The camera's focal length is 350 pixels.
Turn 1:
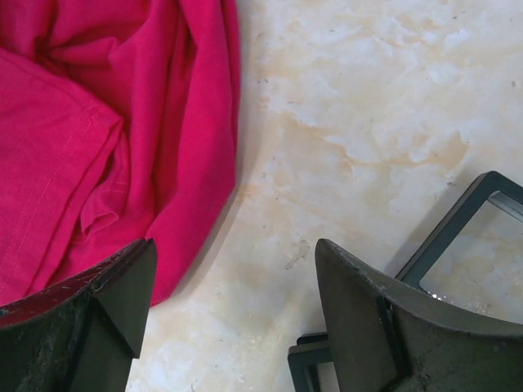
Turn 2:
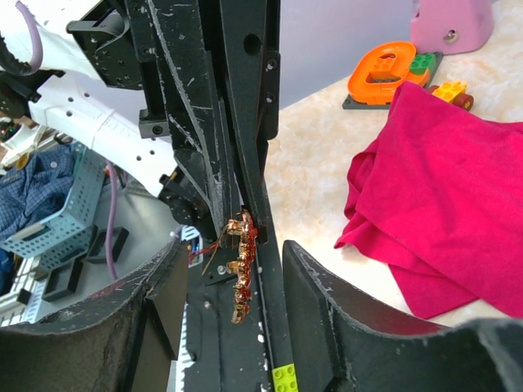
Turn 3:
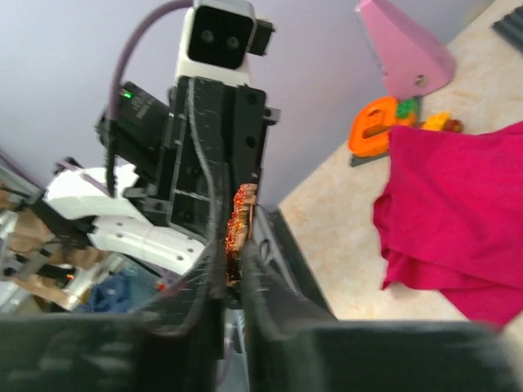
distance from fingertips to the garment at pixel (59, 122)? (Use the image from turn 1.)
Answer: 15.1 centimetres away.
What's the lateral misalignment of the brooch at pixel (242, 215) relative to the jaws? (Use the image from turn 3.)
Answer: About 0.4 centimetres right, I think.
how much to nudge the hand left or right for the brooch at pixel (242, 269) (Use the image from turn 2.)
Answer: For the brooch at pixel (242, 269): 0.4 centimetres right.
